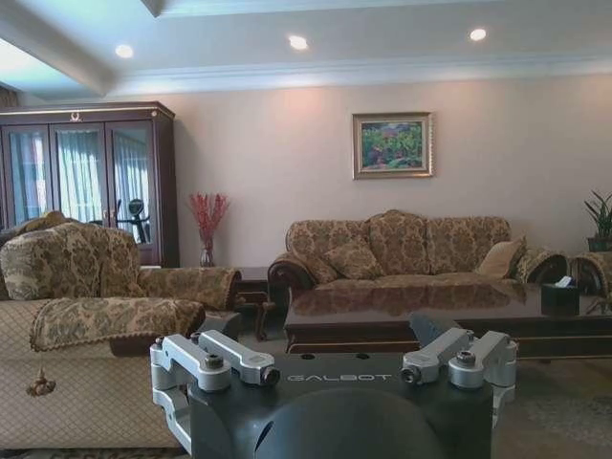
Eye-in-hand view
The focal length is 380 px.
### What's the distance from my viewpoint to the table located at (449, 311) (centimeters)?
185.5 centimeters

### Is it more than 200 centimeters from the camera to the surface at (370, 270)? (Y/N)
Y

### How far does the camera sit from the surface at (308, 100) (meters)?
3.773 meters

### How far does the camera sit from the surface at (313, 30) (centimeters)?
308.5 centimeters

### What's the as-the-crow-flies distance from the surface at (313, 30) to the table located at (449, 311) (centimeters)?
249.1 centimeters

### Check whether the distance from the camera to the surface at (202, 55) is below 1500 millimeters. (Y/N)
N

